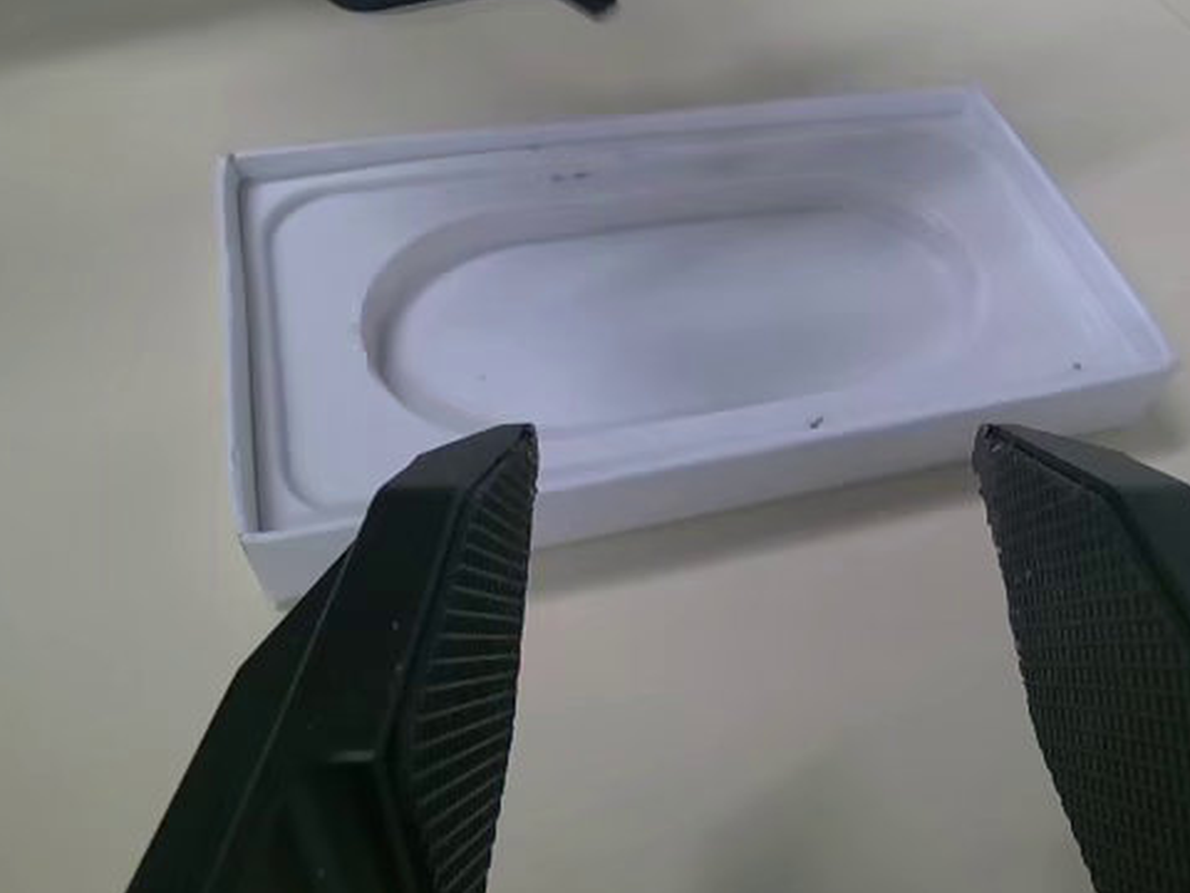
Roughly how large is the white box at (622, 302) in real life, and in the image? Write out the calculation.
Actual span ≈ 18.1 cm
Edge pixels: (229, 385), (1069, 209)
Span in the image = sqrt((1069 - 229)^2 + (385 - 209)^2) = 858 px
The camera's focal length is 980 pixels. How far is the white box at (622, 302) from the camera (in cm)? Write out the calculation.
Distance from the camera = focal length * actual span / span in the image = 980 * 18.1 / 858 = 20.7 cm
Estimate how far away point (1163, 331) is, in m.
0.221
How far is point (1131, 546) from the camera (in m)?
0.070
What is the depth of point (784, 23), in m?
0.285
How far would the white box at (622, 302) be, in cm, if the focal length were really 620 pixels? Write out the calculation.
Distance from the camera = focal length * actual span / span in the image = 620 * 18.1 / 858 = 13.1 cm
